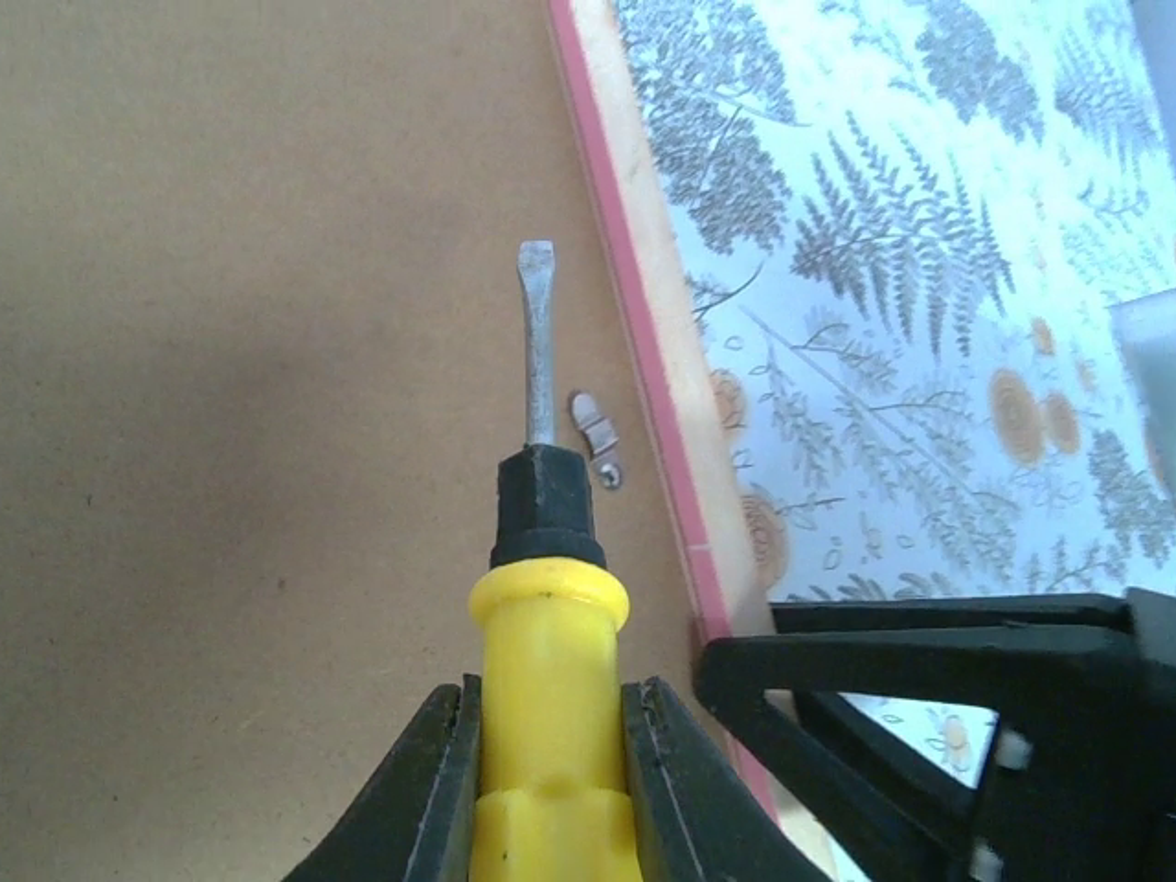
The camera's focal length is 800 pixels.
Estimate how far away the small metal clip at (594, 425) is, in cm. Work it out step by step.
Real size ≈ 2.4 cm
Opposite edges: (580, 391), (620, 486)
Apparent size = sqrt((620 - 580)^2 + (486 - 391)^2) = 103 px
Depth = focal length * real size / apparent size = 800 * 2.4 / 103 = 18.6 cm
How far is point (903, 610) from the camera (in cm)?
17.7
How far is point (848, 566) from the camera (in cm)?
23.9
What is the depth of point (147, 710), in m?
0.126
